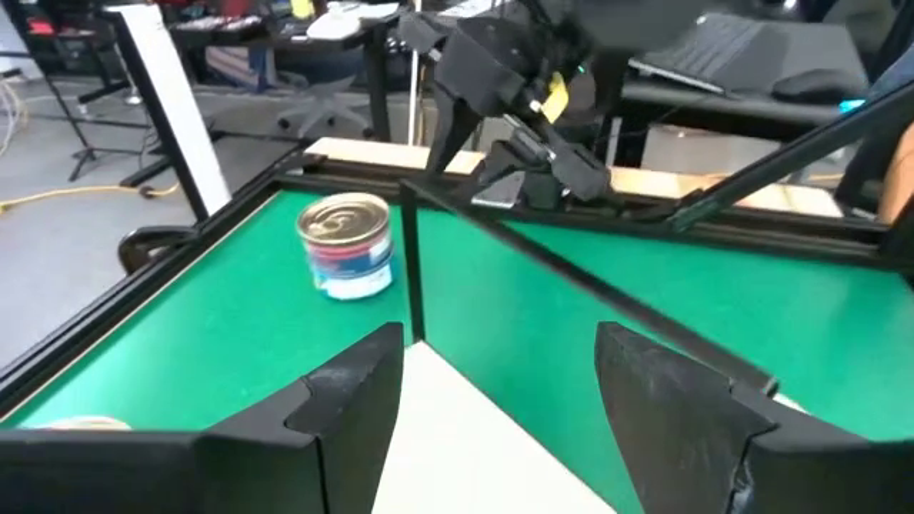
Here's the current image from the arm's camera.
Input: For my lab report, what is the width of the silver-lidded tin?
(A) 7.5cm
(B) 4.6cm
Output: A
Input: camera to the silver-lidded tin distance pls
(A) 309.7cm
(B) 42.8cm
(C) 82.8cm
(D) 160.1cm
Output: B
